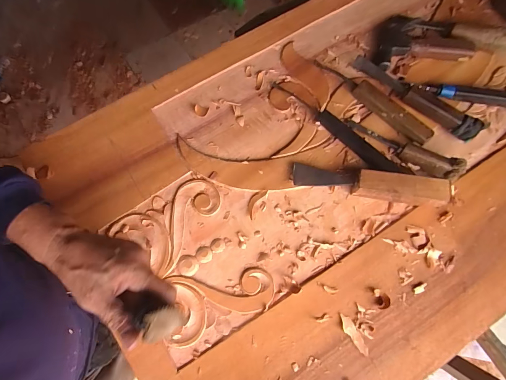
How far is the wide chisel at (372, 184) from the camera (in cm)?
44.7
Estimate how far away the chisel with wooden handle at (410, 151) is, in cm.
46.3
